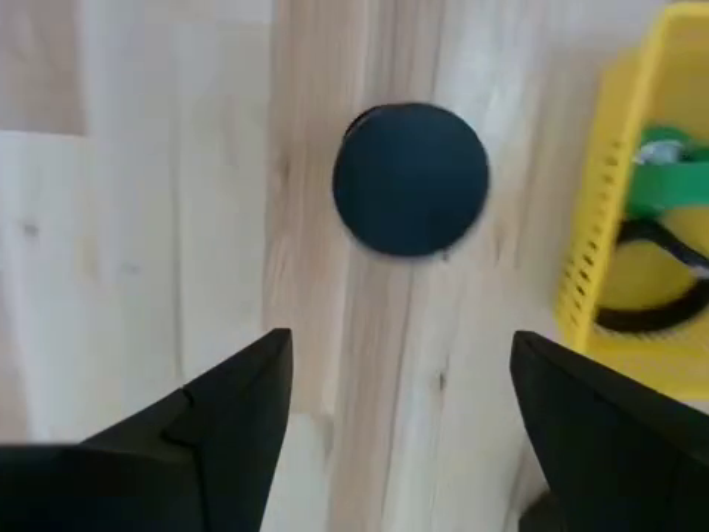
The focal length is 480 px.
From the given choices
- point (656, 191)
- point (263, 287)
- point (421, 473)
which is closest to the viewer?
point (656, 191)

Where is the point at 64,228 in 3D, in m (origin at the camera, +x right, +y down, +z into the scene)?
(-0.146, -0.019, 0.241)

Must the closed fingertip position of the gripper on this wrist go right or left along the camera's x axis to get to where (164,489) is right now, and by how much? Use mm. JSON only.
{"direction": "left", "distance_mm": 32}

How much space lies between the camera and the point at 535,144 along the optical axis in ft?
0.749

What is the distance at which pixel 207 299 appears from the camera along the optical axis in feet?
0.830

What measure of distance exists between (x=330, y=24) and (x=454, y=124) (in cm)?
11.6

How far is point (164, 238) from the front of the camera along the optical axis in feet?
0.796

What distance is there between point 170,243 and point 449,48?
0.164 meters

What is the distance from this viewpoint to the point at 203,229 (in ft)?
0.792

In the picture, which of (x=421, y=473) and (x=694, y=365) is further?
(x=421, y=473)

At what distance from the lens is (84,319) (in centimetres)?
25.6

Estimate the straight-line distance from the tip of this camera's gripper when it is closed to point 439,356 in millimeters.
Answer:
161

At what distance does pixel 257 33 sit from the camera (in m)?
0.214

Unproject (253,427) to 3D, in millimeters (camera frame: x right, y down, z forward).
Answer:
(-17, 26, 78)

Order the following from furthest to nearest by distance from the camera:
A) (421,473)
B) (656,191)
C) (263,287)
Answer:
(421,473) → (263,287) → (656,191)

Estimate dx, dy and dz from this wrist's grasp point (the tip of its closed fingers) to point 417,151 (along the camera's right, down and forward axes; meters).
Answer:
(0.005, -0.050, 0.019)

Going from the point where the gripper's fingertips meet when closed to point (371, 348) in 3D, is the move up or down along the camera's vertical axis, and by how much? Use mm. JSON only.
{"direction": "down", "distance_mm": 26}

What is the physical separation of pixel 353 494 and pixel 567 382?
0.245 meters

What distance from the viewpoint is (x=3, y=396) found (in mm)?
271

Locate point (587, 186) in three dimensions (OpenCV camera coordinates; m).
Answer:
(0.110, -0.037, 0.225)

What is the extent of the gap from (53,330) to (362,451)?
7.26 inches

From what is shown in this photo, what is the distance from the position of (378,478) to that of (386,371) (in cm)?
7.3

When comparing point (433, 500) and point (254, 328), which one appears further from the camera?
point (433, 500)

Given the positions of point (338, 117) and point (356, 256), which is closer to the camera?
point (338, 117)

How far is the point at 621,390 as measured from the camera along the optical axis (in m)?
0.075

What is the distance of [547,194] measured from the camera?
9.27 inches

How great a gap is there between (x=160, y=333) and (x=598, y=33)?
260 mm
